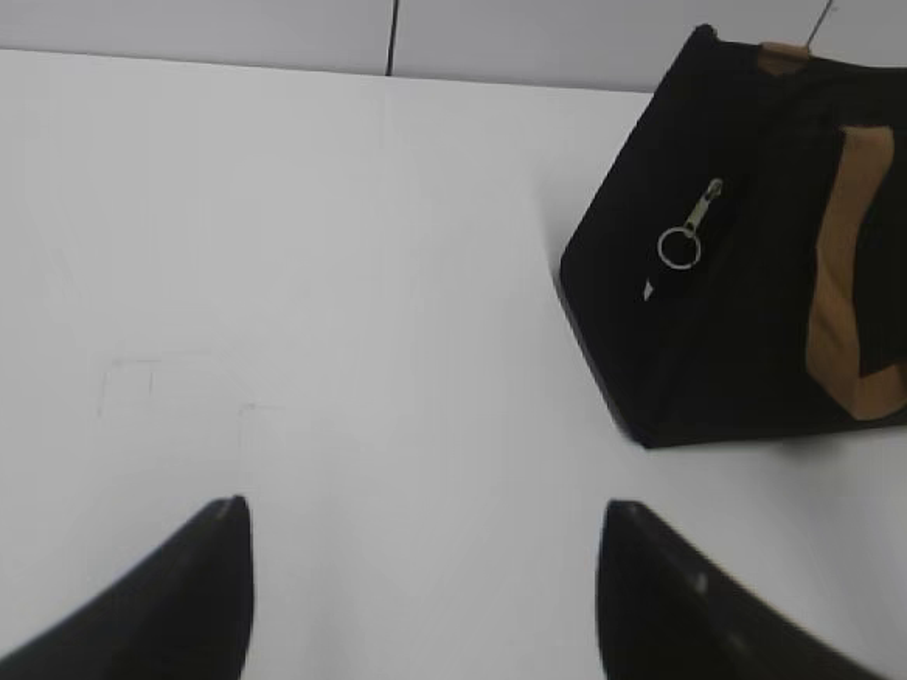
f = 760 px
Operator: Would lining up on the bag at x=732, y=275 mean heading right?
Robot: Yes
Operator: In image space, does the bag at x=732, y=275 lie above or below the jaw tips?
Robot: Above
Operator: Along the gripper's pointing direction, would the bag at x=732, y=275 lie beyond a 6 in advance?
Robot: Yes
